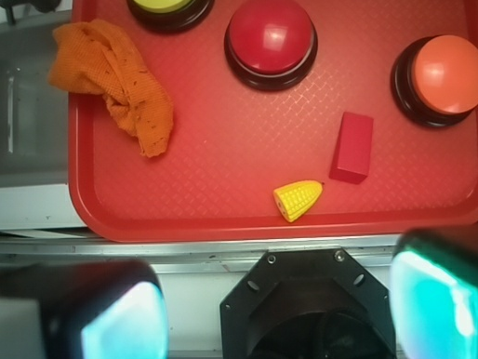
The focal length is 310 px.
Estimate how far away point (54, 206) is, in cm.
30.7
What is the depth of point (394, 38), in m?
0.308
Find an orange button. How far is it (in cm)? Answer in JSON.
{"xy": [449, 68], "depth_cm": 27.0}
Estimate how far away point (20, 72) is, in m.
0.312
